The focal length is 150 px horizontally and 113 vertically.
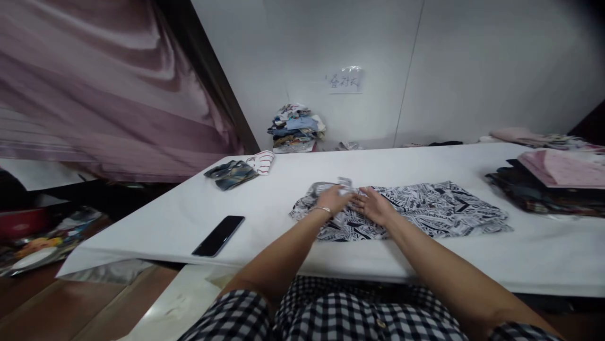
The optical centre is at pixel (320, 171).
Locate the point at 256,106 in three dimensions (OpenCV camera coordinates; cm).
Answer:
(-63.4, -85.2, 145.6)

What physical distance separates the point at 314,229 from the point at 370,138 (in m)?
1.485

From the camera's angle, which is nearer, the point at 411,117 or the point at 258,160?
the point at 258,160

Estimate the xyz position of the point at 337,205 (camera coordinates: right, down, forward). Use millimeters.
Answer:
(42, 113, 369)

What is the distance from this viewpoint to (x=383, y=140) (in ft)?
5.143

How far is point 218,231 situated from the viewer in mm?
481

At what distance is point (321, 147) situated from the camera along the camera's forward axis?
5.591 feet

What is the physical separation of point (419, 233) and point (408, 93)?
1.540 metres

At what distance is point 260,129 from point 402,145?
1574mm

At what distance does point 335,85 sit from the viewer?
125.0 centimetres

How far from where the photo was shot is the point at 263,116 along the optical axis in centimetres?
151.7

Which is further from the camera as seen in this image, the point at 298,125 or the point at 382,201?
the point at 298,125

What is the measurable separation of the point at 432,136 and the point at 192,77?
2.467 meters

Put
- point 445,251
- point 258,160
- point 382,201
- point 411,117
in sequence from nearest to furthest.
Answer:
point 445,251, point 382,201, point 258,160, point 411,117

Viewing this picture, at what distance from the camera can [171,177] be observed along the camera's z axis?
1226 mm

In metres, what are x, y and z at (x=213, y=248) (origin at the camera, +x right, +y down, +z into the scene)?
(-0.313, 0.299, 0.428)

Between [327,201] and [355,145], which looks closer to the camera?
[327,201]

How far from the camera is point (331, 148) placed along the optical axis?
5.559ft

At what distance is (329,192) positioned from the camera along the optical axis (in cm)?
40.9

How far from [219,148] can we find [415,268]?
1819 millimetres

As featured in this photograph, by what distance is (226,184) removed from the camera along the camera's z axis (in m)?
0.718

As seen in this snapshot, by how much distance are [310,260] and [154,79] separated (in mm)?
1792

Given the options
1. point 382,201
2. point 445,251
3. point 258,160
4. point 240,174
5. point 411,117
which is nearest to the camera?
point 445,251
